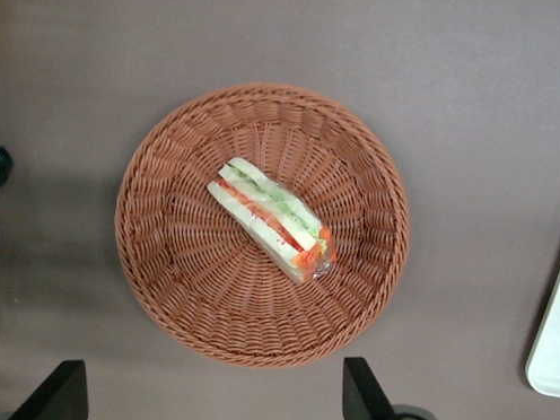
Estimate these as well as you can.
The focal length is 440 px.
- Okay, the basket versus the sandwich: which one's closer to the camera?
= sandwich
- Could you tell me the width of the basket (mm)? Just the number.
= 292
